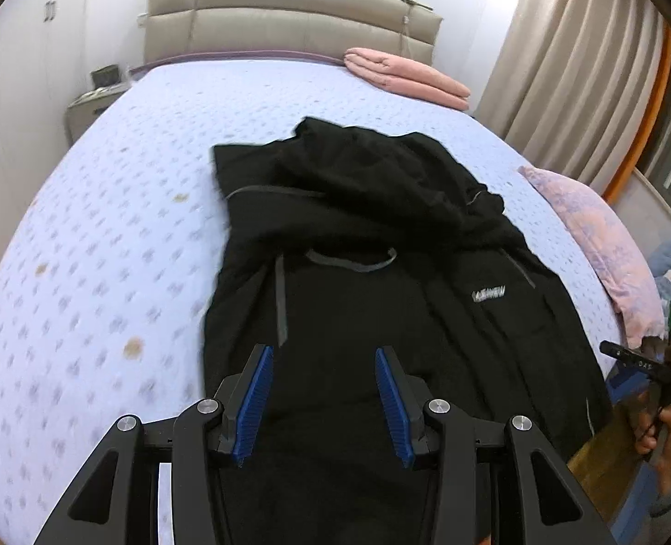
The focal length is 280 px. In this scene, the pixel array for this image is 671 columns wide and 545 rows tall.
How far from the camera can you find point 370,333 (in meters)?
0.265

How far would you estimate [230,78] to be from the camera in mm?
906

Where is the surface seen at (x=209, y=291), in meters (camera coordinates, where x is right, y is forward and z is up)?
(-0.134, 0.280, -0.020)

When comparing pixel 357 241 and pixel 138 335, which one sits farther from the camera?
pixel 357 241

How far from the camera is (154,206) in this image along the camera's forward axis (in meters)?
0.347

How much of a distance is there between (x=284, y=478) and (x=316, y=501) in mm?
30

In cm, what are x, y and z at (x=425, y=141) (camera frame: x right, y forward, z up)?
(14.0, 39.3, 20.3)

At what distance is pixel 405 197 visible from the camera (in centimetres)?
29.4

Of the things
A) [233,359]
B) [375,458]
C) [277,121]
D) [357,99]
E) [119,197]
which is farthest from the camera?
[357,99]

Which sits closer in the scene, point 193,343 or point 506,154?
point 193,343

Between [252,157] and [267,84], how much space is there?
782 mm

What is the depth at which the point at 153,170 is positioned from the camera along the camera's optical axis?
0.407 meters

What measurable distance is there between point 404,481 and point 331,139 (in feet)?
1.174

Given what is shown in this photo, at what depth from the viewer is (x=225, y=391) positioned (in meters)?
0.084

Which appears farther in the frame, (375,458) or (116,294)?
(116,294)

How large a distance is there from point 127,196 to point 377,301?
40.8cm

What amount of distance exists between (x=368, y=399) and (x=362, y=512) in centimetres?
9.6

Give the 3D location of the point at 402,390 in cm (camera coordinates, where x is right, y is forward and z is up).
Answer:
(2.2, 8.6, -3.9)

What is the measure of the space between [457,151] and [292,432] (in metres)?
0.891

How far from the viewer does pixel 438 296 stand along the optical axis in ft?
1.066

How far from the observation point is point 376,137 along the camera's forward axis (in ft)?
1.158

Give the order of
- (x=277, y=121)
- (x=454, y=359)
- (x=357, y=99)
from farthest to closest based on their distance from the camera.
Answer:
(x=357, y=99) > (x=277, y=121) > (x=454, y=359)

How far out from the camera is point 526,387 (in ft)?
0.888
